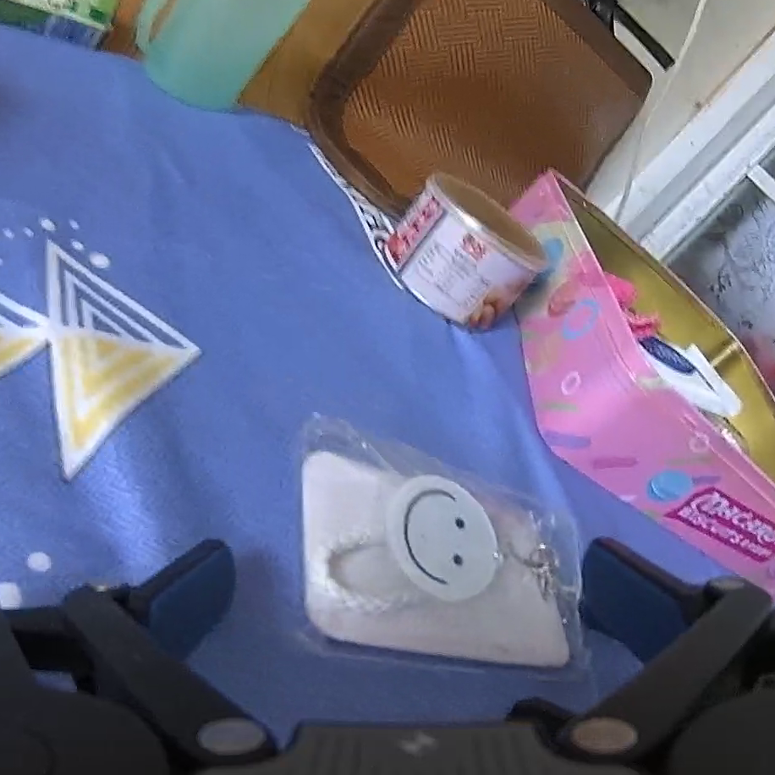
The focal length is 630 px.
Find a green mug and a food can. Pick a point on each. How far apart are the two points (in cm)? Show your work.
Green mug: pixel (234, 8), depth: about 31.3 cm
Food can: pixel (460, 253), depth: about 31.7 cm
Gap across the image: about 20.6 cm
Depth gap = 31.7 - 31.3 = 0.4 cm
Total distance = sqrt(gap across the image^2 + depth gap^2) = sqrt(20.6^2 + 0.4^2) = 20.6 cm
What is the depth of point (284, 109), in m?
0.454
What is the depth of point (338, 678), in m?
0.152
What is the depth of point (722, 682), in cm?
6.8
